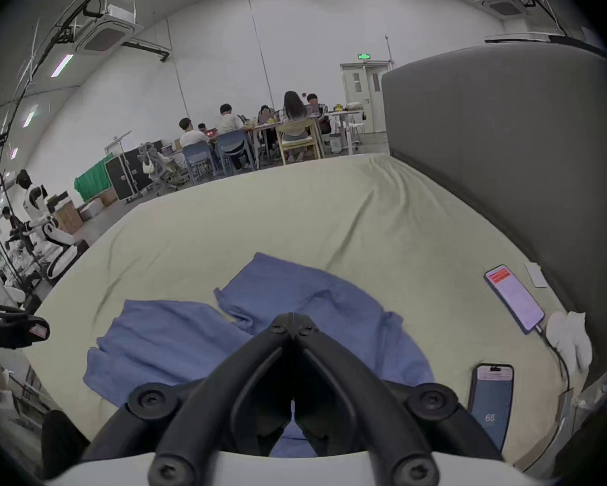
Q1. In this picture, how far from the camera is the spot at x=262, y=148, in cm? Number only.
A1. 400.6

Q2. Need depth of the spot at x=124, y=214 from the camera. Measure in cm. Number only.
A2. 323.3

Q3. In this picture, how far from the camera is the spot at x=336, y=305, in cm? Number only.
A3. 35.3

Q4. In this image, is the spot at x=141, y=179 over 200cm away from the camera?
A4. yes

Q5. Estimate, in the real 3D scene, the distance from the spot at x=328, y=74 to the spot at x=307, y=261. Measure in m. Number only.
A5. 6.038

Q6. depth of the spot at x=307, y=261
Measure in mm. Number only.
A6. 470

